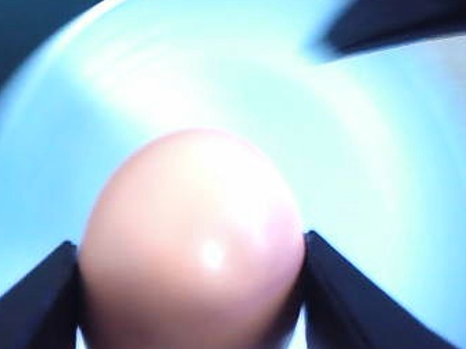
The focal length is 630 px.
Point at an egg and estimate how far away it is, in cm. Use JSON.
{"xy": [192, 247], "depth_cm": 9.4}
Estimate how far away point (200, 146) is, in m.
0.107
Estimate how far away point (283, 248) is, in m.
0.100
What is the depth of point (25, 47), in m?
0.353
